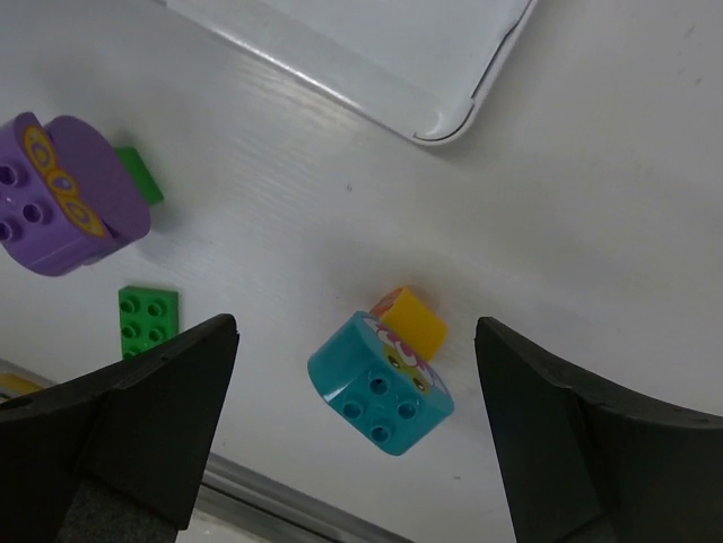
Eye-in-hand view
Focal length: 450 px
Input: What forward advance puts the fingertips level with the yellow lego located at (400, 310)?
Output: roughly 45 mm
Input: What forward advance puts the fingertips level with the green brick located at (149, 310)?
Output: roughly 62 mm
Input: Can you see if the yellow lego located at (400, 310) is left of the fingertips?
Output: no
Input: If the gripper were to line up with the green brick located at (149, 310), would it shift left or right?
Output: left
